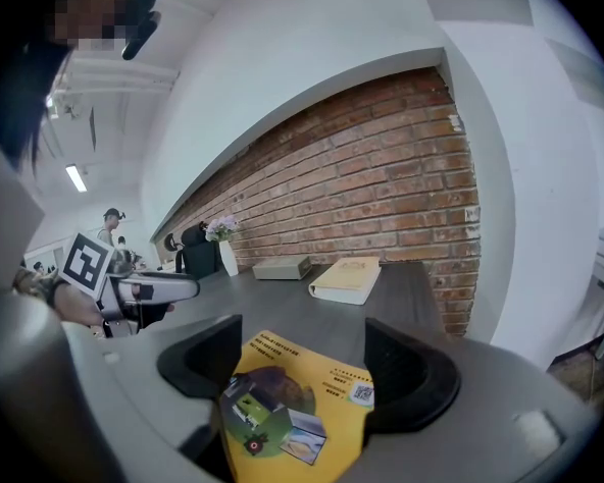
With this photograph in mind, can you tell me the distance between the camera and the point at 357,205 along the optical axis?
561mm

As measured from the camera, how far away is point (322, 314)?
35.7 centimetres

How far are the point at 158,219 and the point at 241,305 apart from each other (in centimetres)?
242.2

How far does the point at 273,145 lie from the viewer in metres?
0.676

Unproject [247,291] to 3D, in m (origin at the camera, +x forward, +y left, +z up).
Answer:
(0.591, 0.223, -0.206)

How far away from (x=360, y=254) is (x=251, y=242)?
64.7 centimetres

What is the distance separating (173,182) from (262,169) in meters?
1.048

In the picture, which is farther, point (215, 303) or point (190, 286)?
point (215, 303)

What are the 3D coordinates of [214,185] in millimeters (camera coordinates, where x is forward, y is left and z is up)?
(1012, 640, 413)

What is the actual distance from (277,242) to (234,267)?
12.25 inches

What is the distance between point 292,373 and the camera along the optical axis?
208mm

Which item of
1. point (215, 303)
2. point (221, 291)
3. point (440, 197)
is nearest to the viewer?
point (440, 197)

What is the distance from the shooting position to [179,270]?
1.263 meters

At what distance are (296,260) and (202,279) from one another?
756 millimetres

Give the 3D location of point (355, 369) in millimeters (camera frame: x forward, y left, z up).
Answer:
(189, -84, -197)

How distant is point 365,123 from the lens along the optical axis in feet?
1.507

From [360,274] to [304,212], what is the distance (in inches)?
15.13

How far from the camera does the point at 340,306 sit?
0.372 m

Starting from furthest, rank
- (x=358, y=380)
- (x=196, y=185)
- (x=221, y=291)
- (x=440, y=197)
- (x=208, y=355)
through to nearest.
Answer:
(x=196, y=185), (x=221, y=291), (x=440, y=197), (x=358, y=380), (x=208, y=355)

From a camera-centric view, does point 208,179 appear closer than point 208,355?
No

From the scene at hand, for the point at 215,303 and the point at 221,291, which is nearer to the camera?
the point at 215,303

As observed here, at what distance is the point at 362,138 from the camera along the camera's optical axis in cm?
48.2

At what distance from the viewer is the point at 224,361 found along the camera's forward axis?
61 millimetres
